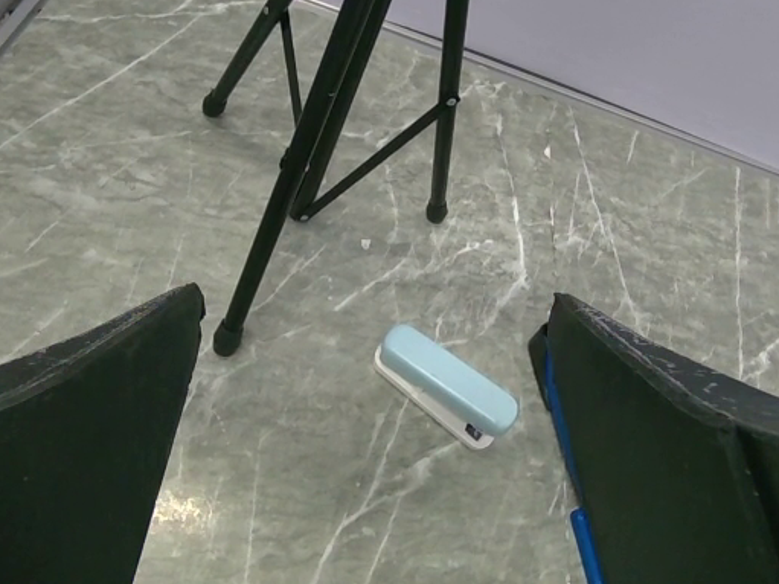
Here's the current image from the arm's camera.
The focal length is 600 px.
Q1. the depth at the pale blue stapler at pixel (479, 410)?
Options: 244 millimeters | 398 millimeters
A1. 398 millimeters

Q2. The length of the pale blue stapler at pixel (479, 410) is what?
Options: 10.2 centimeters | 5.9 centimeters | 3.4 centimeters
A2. 10.2 centimeters

